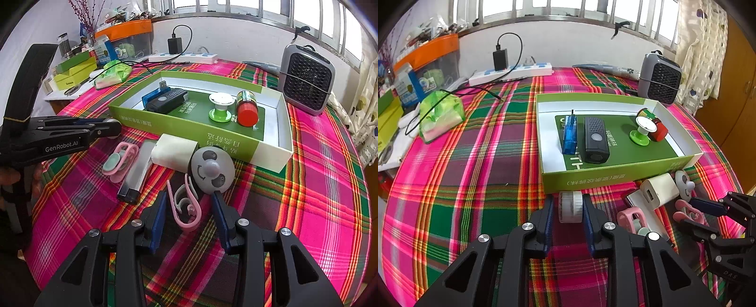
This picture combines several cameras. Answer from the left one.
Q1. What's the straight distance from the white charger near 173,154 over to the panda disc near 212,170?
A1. 0.040 metres

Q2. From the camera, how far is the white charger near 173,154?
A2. 0.136 metres

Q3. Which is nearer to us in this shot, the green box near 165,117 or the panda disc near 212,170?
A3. the panda disc

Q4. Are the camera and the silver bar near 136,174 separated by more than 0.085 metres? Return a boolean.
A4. true

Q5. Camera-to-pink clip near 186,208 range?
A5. 0.119 metres

